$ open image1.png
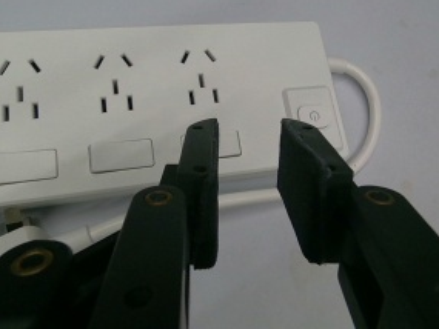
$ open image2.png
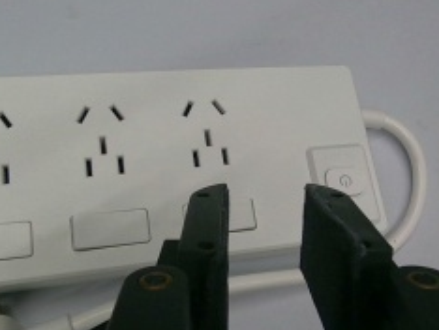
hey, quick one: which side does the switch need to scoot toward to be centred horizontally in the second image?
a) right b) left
a)
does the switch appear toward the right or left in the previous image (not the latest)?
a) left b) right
a)
